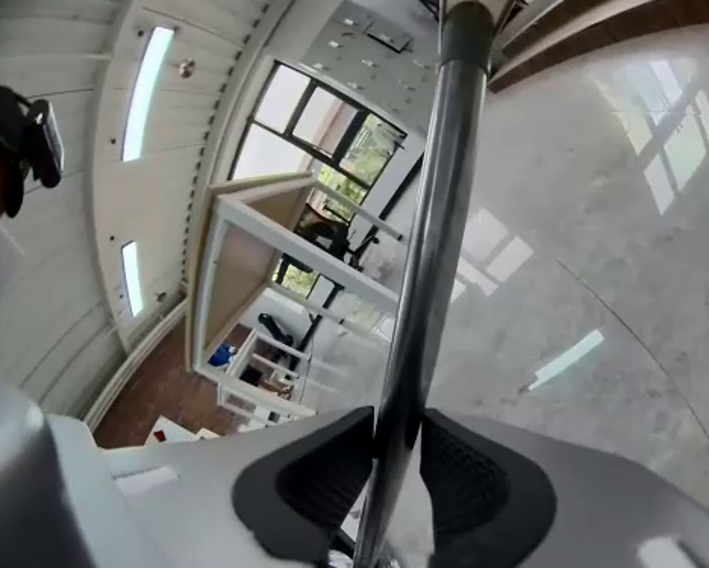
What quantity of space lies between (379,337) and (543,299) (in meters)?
0.71

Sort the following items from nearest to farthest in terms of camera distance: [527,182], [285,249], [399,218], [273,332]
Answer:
[527,182], [285,249], [399,218], [273,332]

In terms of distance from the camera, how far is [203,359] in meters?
1.08

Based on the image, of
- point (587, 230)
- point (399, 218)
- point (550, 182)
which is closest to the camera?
point (587, 230)

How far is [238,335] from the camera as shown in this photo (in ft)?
14.66

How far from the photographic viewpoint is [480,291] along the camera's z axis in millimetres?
477

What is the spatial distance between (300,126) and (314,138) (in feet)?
0.87

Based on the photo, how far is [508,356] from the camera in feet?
1.05

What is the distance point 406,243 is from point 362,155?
2303 mm

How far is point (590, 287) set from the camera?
226 millimetres

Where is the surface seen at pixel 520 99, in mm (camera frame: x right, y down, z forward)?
(799, -996, 816)

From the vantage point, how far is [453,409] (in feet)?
1.21

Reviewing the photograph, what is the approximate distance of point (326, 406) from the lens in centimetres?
114.0

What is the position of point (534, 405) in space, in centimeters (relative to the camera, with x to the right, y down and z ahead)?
(24.4, 17.0, 23.1)

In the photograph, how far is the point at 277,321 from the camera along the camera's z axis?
448.9cm

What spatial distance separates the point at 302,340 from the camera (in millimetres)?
4653

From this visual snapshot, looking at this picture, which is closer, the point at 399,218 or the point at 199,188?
the point at 399,218

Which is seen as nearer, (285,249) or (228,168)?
(285,249)

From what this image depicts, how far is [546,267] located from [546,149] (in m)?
0.44

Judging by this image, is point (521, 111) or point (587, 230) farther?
point (521, 111)

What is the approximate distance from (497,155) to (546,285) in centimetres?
73.7

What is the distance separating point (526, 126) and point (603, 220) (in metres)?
0.69

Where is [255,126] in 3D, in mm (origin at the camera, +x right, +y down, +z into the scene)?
(-1541, -2313, 3035)
